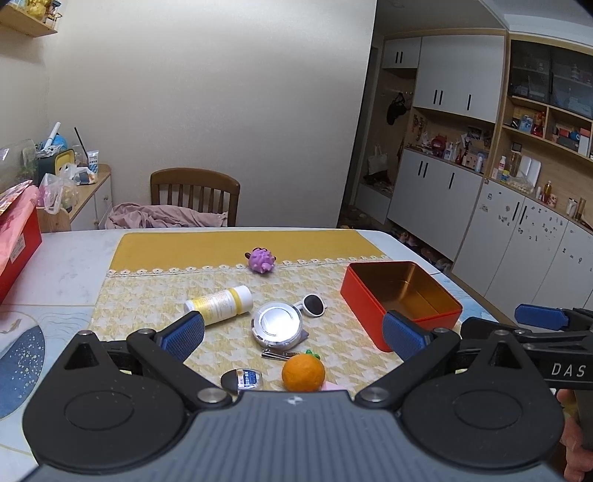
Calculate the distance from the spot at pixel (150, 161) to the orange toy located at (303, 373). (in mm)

1207 mm

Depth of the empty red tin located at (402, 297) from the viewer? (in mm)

589 mm

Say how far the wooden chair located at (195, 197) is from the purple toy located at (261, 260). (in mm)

858 mm

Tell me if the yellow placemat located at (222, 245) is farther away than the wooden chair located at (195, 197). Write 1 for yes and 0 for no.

0

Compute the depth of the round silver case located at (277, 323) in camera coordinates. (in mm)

395 mm

